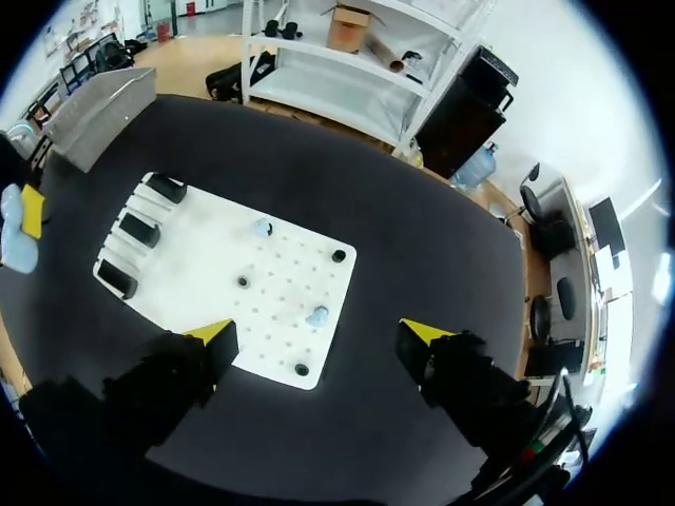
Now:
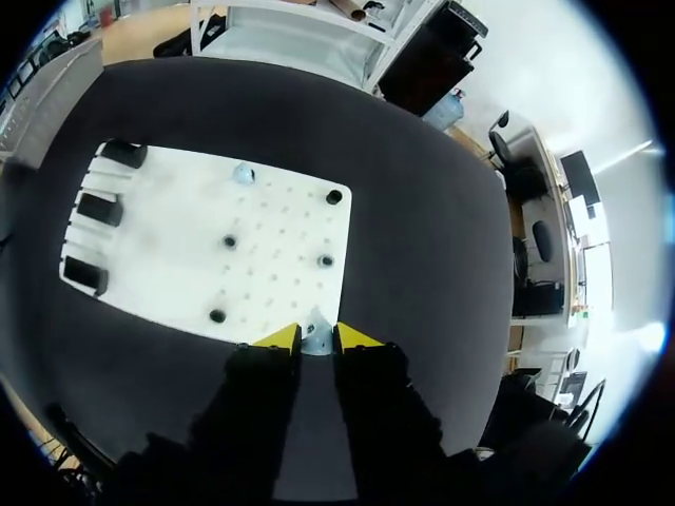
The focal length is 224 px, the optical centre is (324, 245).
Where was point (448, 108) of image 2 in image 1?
[481, 162]
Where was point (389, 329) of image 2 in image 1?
[369, 382]
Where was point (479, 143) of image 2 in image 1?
[510, 198]
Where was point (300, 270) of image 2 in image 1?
[298, 315]
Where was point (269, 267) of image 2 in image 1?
[272, 308]
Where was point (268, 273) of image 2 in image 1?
[270, 313]
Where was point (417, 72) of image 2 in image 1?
[452, 125]
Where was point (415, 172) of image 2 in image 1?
[424, 236]
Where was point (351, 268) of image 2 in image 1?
[345, 320]
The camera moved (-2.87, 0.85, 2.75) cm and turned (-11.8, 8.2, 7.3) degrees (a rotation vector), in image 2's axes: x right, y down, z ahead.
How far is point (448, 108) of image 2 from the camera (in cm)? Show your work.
Match in image 1: (481, 162)
Lens distortion: too large to triangulate
Estimated depth ~ 111.4 cm
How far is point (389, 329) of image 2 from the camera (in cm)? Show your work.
Match in image 1: (369, 382)
Lens distortion: too large to triangulate
Estimated depth ~ 20.9 cm
